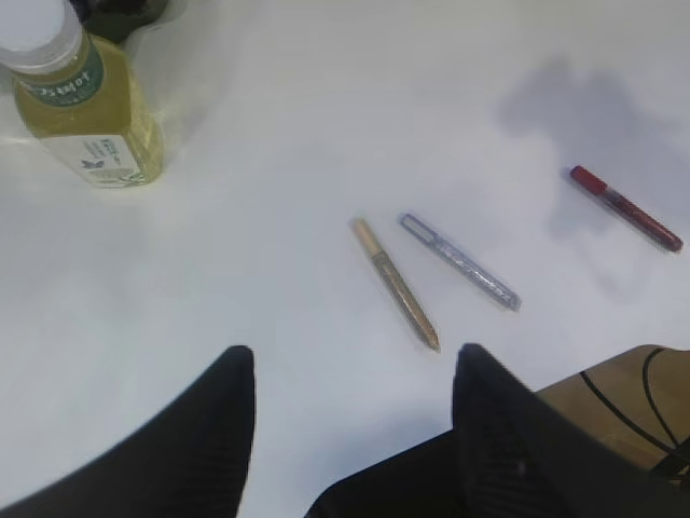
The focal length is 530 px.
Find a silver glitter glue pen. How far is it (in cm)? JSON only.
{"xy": [444, 248], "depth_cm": 45.8}
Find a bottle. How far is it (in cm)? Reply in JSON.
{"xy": [78, 96], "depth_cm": 27.3}
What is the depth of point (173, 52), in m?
0.44
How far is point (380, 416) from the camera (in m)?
0.43
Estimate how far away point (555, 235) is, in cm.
48.7
